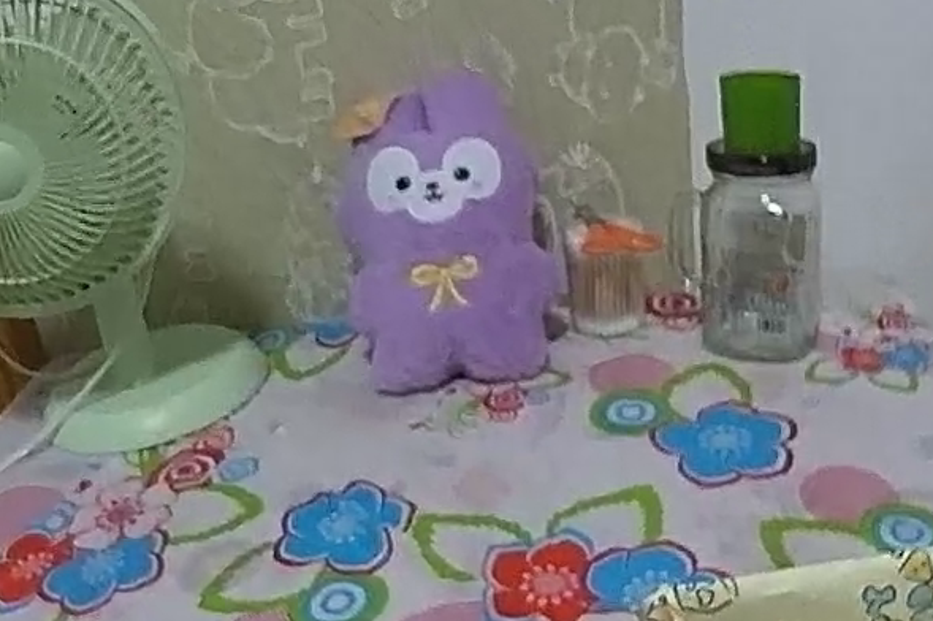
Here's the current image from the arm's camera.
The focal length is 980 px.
With the purple plush as the reference, is the green fan to its left or right in the image? Left.
Vertically in the frame, which direction is the purple plush from the green fan: down or up? Down.
Does the purple plush have a width above 30 centimetres? Yes or no? No.
